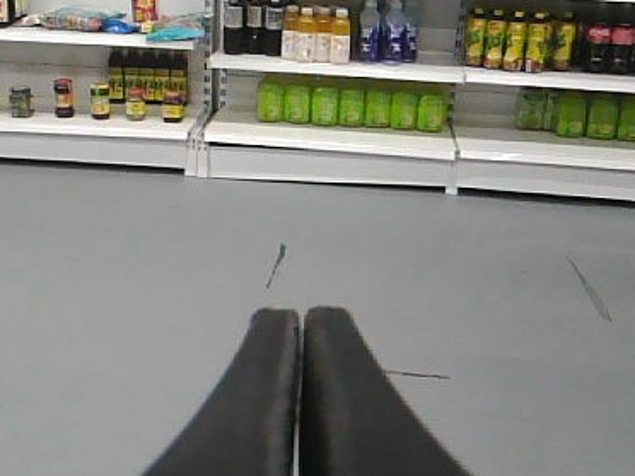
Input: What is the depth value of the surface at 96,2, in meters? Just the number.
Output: 3.176
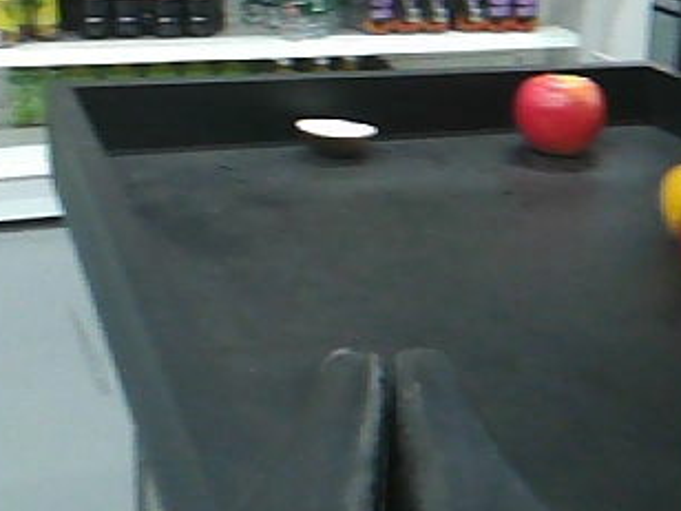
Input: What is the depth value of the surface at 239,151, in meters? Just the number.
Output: 1.140
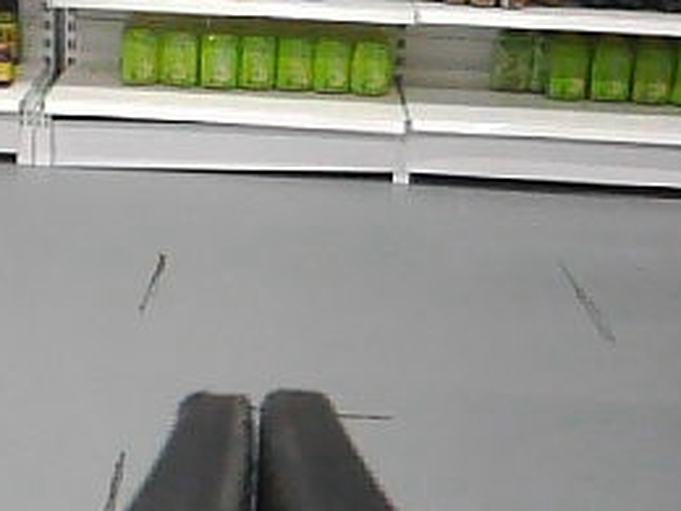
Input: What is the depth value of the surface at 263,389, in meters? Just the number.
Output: 2.154
